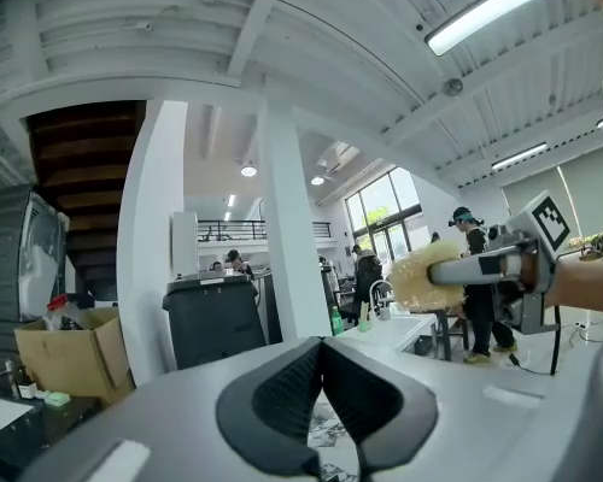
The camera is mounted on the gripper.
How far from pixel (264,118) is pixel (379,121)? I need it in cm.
150.9cm.
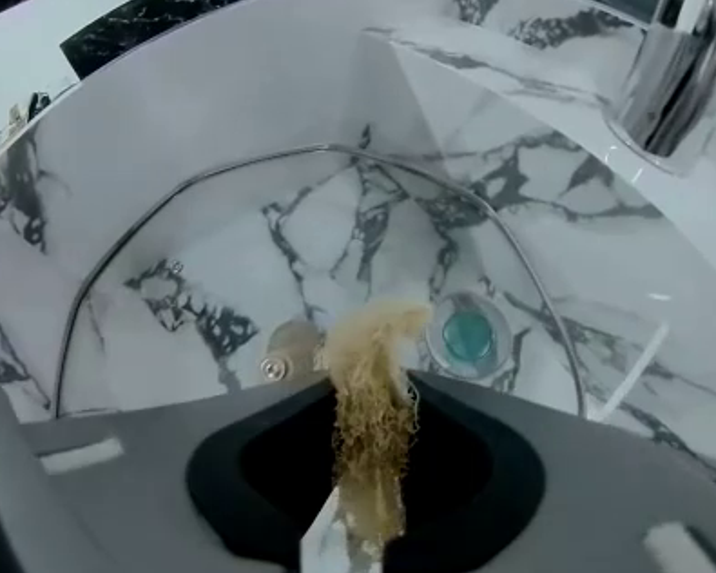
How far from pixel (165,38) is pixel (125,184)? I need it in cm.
10.9cm.
